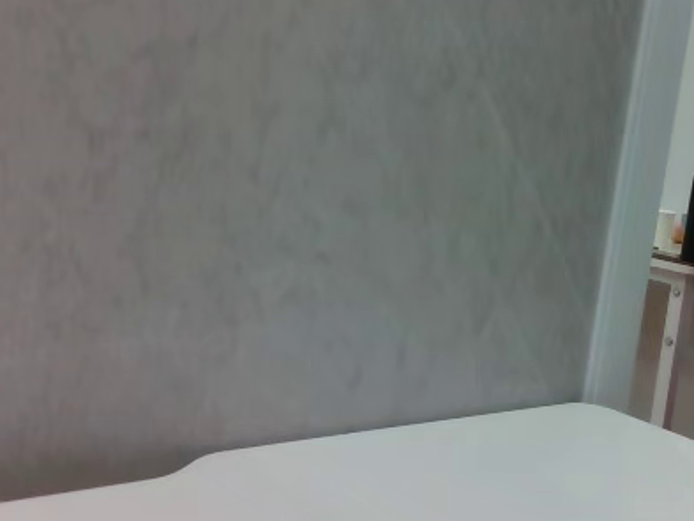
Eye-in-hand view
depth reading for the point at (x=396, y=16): 29.1 inches
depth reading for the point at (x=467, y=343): 33.9 inches
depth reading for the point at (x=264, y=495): 25.0 inches
